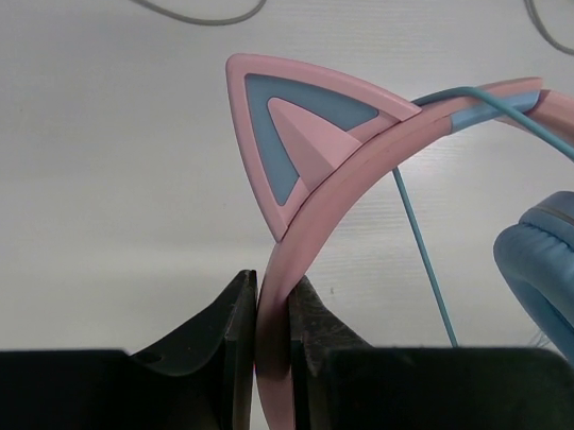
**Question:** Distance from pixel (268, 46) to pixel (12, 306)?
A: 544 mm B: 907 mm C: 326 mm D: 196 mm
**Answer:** C

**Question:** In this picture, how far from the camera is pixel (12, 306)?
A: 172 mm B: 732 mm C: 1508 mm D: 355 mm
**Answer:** D

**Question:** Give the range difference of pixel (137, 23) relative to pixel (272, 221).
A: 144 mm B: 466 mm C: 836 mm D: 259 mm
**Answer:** D

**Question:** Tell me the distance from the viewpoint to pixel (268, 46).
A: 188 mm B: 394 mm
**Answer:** B

